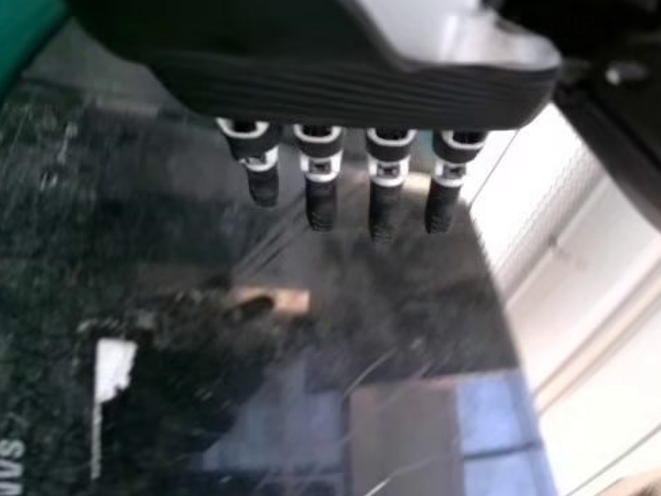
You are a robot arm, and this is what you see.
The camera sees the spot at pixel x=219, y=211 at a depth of 232 mm.
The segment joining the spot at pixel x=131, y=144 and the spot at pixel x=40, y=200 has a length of 50 mm.
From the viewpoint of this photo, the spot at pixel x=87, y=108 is 236 mm away.
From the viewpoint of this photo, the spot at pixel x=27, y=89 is 232 mm away.
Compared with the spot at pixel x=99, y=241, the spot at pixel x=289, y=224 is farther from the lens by 42 mm.
